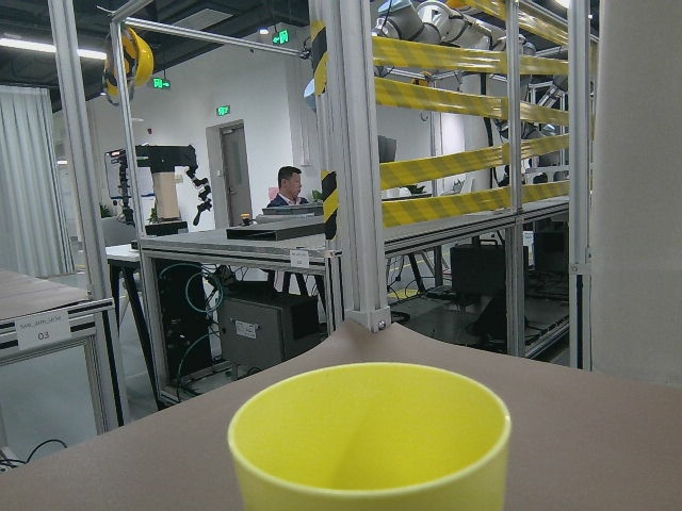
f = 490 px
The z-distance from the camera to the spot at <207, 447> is 0.312 metres.
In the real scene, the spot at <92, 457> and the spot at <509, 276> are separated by 2.145 metres, point to point.
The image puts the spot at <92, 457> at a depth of 0.309 metres.
